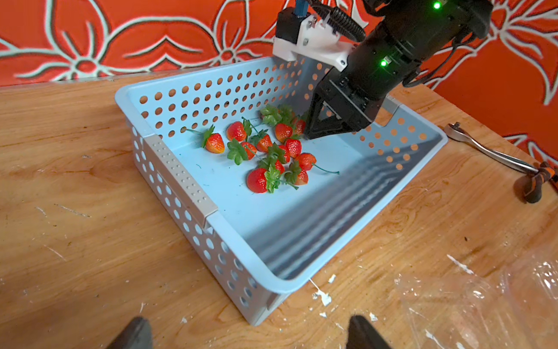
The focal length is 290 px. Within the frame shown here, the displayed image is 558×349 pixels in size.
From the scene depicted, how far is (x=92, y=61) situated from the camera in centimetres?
37.6

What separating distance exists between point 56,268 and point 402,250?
322 millimetres

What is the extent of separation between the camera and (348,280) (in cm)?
28.1

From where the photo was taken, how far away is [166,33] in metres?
0.420

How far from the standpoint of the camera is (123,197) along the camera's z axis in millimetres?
263

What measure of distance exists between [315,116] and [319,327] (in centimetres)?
21.1

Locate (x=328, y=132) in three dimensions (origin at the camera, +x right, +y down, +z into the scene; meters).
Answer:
(0.058, -0.048, 0.362)

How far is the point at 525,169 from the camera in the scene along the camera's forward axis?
0.520m

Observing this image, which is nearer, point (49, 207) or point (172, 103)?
point (49, 207)

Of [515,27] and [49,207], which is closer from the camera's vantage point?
[49,207]

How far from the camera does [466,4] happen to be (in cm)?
24.9

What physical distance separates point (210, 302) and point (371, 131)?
292mm

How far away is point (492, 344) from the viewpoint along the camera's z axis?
0.284m

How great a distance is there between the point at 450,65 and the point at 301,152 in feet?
1.706

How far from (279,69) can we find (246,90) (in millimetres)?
60

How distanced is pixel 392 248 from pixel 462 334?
0.085 m

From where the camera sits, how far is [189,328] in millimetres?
210

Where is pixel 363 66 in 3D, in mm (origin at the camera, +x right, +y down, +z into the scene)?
(85, -104, 308)

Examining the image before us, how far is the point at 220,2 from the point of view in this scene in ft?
1.458

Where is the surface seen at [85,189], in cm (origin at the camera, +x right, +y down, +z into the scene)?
(-18.3, 1.3, 25.5)

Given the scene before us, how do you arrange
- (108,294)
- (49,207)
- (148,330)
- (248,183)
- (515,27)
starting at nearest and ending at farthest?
(148,330), (108,294), (49,207), (248,183), (515,27)

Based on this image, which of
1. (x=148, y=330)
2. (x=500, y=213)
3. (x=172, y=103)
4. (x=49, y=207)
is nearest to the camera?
(x=148, y=330)

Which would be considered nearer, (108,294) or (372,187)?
(108,294)
